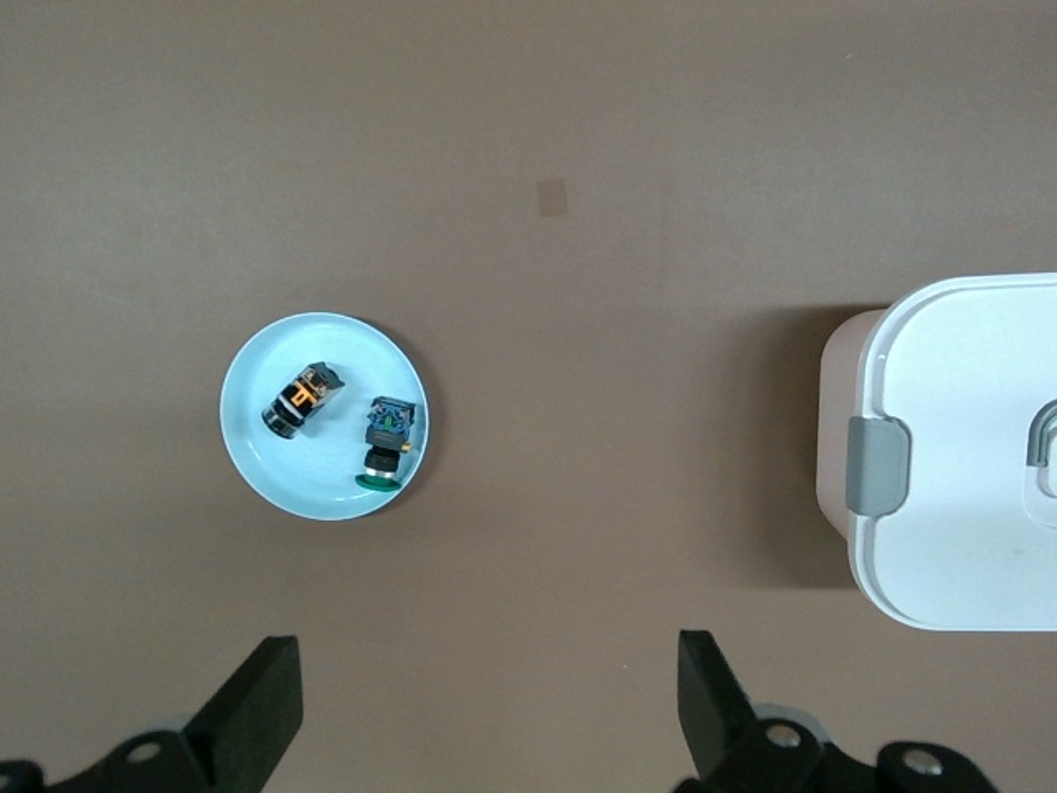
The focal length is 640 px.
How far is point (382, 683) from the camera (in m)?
0.614
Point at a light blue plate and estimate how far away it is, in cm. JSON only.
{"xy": [306, 474], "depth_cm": 58.1}
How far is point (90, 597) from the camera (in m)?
0.610
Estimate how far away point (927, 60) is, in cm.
51.3
